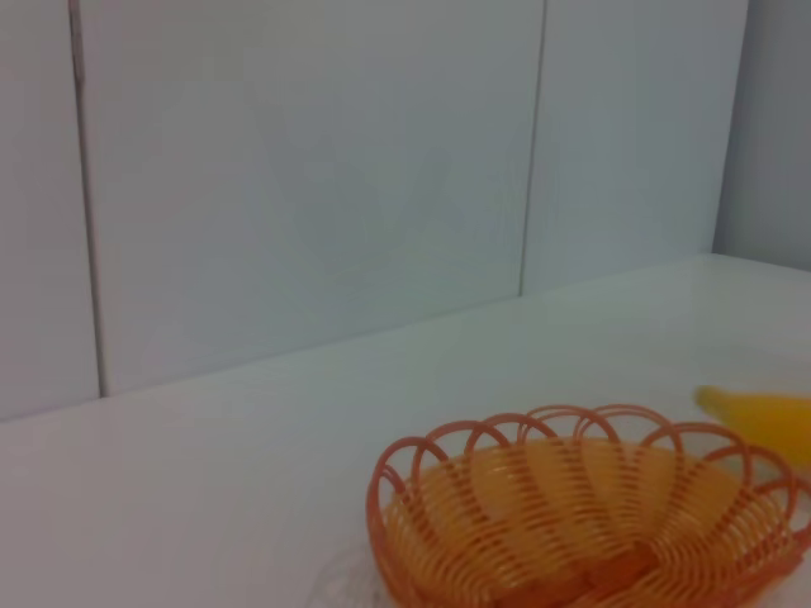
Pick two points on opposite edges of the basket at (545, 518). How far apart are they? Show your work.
Real size: about 16.1 cm
Edge pixels: (366, 506), (796, 506)
Apparent size = 796 - 366 = 430 px
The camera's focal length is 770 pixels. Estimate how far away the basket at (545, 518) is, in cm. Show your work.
Distance = focal length * real size / apparent size = 770 * 16.1 / 430 = 28.8 cm
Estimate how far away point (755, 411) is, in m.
0.433
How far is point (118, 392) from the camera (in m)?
0.464
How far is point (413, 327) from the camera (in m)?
0.613
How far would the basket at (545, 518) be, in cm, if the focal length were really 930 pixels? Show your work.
Distance = focal length * real size / apparent size = 930 * 16.1 / 430 = 34.8 cm
